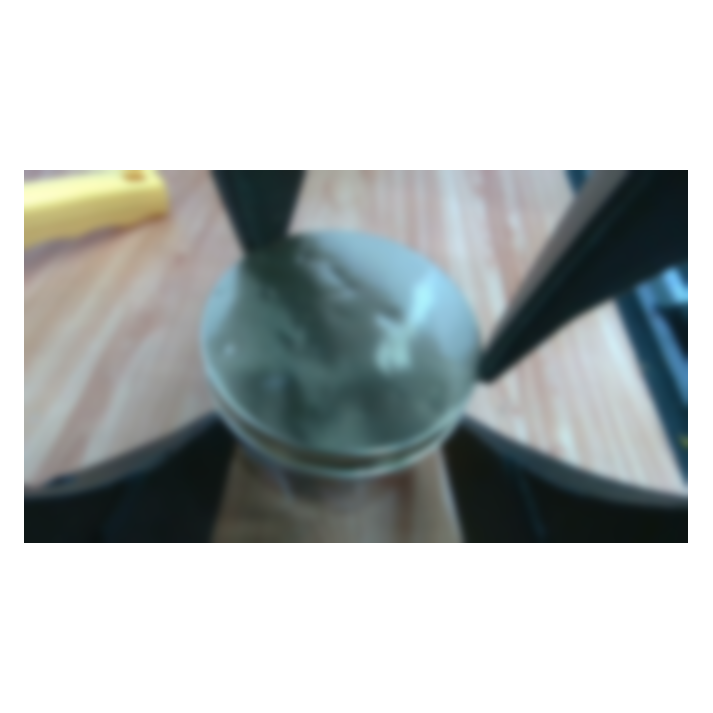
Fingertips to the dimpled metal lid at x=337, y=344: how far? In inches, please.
2.3 inches away.
